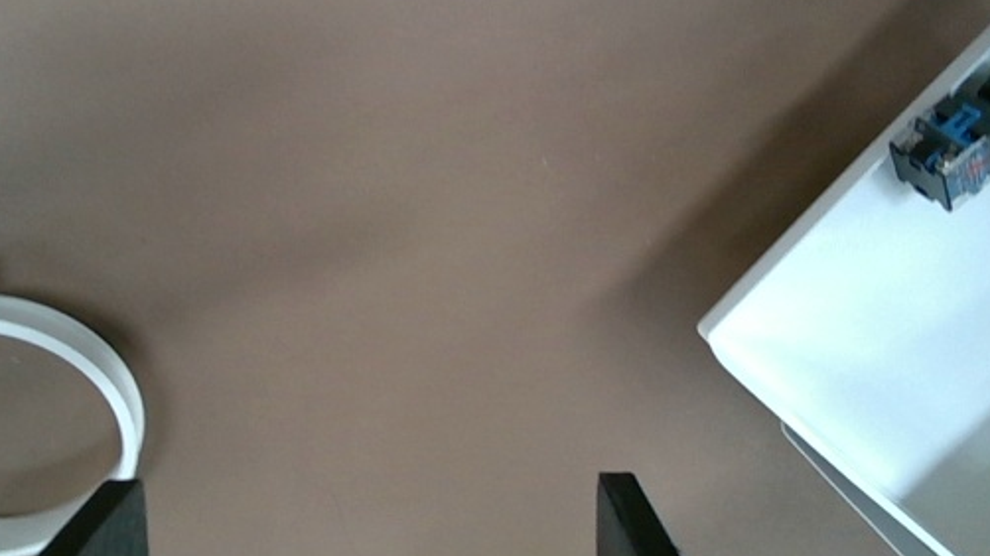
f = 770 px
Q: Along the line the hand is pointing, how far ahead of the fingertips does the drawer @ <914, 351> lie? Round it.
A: Around 26 cm
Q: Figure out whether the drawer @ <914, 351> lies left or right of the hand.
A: Right
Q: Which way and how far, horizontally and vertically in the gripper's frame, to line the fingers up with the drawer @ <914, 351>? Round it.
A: Right 28 cm, down 4 cm
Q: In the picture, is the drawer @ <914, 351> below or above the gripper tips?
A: Above
